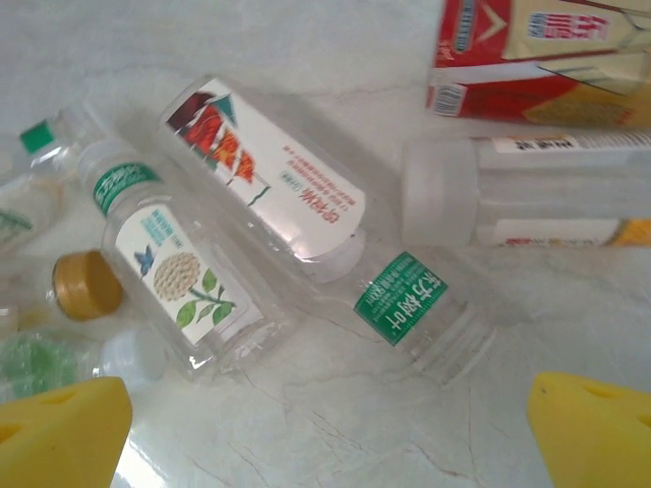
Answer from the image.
**Suppose the robot picks up the white cap at 439,170, then the gold cap at 86,287. Which way does its hand move between the picks, right or left?**
left

**Which direction, right or left, should a viewer glance to move from the gold cap at 86,287 over to the white-labelled bottle at 573,192 in this picture?**
right

**If the gripper ignored the item closer to the image's top edge, which of the gold cap at 86,287 or the white cap at 439,170 would it pick?**
the gold cap

**If one person said the white-labelled bottle at 573,192 is left of the white cap at 439,170 and another said the white cap at 439,170 is left of the white-labelled bottle at 573,192, which claim would be wrong, the second claim or the first claim?**
the first claim

